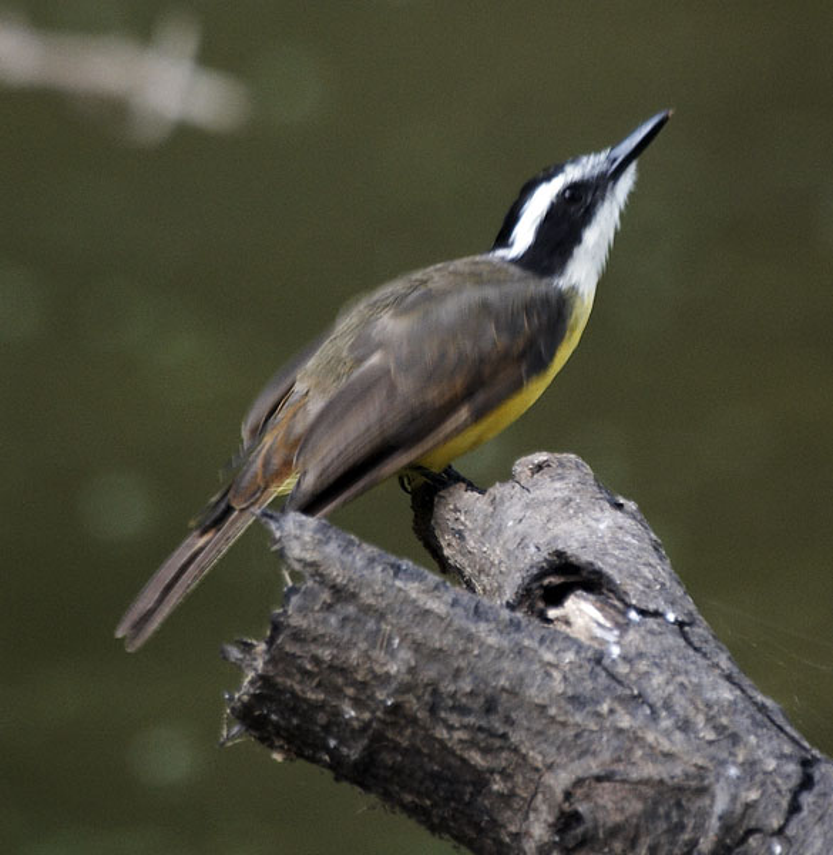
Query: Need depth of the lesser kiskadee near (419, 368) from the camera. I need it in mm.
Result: 454 millimetres
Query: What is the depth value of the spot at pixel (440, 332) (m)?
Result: 0.461 metres
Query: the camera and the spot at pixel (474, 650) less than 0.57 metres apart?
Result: yes
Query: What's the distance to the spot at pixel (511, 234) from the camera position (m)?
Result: 0.499 metres
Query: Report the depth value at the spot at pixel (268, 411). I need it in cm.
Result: 47.6 centimetres
